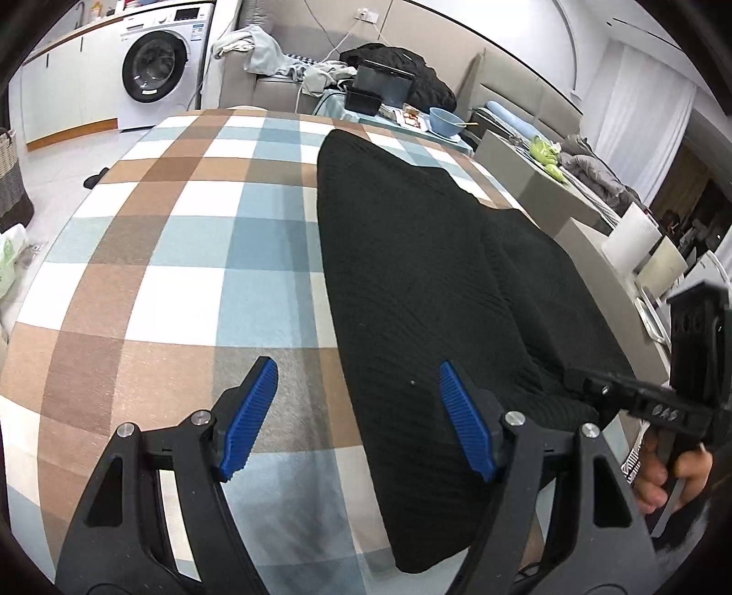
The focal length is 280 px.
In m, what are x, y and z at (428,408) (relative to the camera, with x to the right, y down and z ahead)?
(0.038, 0.061, 0.133)

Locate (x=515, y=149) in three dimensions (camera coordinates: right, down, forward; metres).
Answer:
(0.564, -0.492, 0.775)

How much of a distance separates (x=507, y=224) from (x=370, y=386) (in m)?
0.340

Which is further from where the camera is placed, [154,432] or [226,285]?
[226,285]

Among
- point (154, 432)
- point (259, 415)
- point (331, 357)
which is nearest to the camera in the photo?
point (154, 432)

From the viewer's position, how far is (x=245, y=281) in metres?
0.182

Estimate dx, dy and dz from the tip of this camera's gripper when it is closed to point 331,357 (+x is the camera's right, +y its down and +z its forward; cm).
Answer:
(-1.4, 0.5, 3.3)

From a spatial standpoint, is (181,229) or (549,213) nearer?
(181,229)

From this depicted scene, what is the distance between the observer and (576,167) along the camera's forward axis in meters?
1.724

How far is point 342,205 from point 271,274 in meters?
0.078

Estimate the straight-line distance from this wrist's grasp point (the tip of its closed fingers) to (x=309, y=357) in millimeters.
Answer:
40

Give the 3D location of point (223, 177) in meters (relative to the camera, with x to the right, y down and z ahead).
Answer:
(-0.139, -0.119, 0.258)

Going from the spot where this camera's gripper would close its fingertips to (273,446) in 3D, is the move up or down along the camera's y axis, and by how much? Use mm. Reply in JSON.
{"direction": "down", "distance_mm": 43}

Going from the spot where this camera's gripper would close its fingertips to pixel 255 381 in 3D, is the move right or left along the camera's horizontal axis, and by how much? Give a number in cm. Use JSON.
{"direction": "left", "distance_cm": 3.6}

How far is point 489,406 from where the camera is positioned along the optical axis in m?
0.080

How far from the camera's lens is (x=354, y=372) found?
14.2 centimetres

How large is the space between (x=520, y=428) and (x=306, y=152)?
1.249 feet

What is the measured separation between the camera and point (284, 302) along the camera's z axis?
18.0cm

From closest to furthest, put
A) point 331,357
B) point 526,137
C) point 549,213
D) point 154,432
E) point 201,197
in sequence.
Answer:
point 154,432 < point 331,357 < point 201,197 < point 549,213 < point 526,137

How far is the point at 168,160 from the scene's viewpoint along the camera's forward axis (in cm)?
25.9

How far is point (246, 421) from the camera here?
7.9 centimetres

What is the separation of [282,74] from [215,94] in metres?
0.428

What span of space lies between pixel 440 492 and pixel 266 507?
85 mm

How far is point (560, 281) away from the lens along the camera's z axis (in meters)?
0.290

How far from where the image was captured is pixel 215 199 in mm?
231

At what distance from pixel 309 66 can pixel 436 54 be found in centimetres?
160.8
